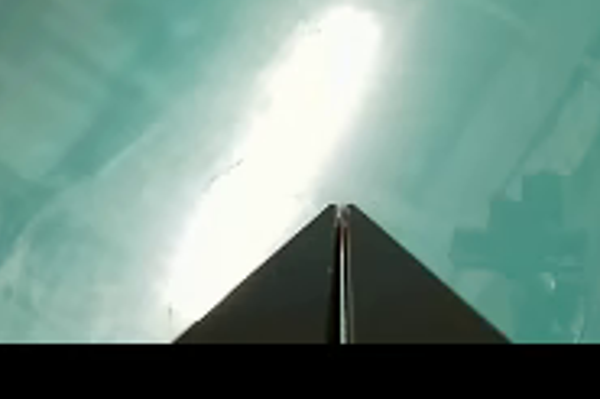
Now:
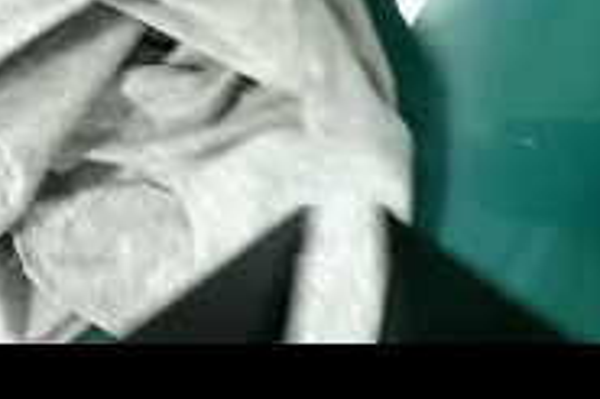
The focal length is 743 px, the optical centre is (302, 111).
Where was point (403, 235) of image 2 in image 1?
on the gripper
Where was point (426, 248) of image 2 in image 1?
on the gripper
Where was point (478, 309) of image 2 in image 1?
on the gripper
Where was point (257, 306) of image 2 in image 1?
on the gripper
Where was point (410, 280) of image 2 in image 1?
on the gripper
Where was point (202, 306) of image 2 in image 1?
on the gripper
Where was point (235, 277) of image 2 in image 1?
on the gripper
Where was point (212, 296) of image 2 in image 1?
on the gripper
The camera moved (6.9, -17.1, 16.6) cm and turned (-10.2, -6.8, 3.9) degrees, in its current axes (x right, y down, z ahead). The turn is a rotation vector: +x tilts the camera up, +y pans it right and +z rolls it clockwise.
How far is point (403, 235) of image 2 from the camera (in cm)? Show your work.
Same point in image 1: it moves with the camera, so can't triangulate
Estimated depth: about 14.4 cm
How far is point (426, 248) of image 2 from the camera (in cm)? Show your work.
Same point in image 1: it moves with the camera, so can't triangulate
Estimated depth: about 13.8 cm
